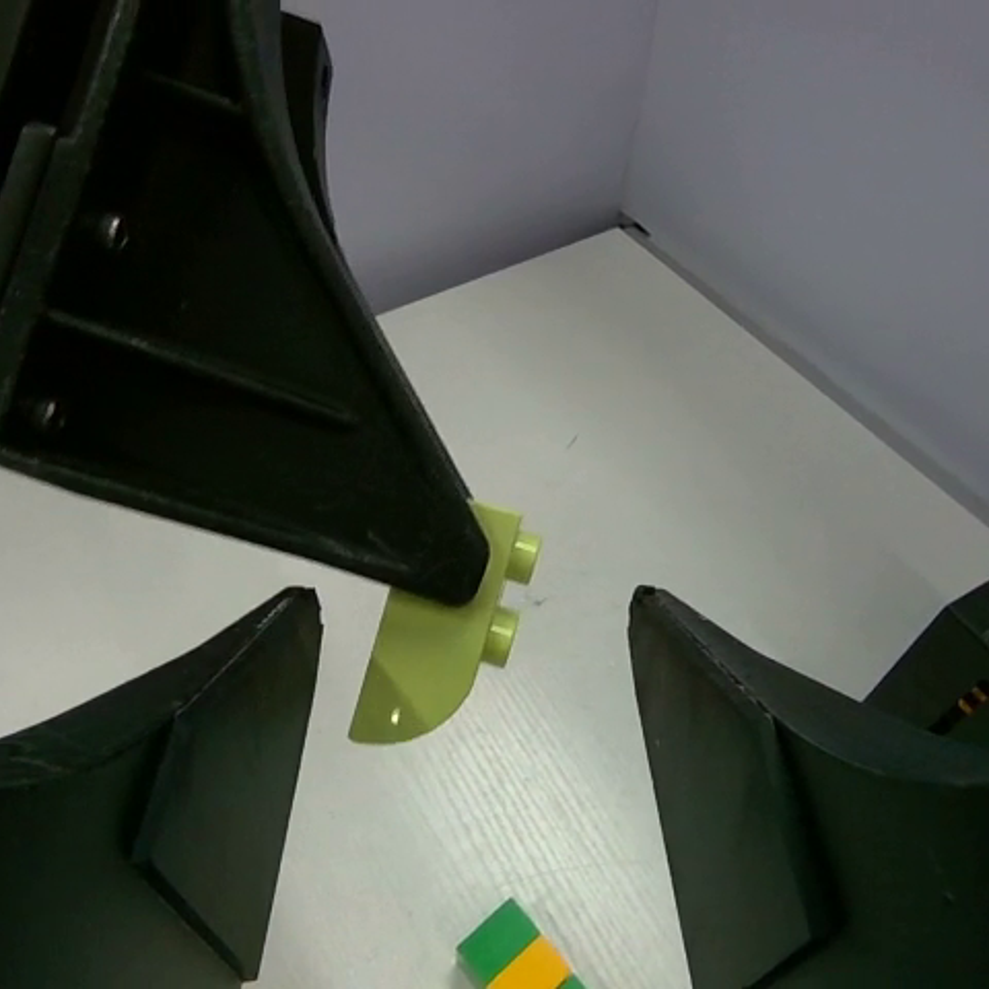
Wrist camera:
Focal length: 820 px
With two side-by-side cameras at this spot, which would have the bigger pixel offset between views: the green brick at x=507, y=932 or the lime green lego at x=429, y=650?
the lime green lego

If they were exactly equal in size, which would fill less of the frame: the lime green lego at x=429, y=650 or the green brick at x=507, y=932?
the green brick

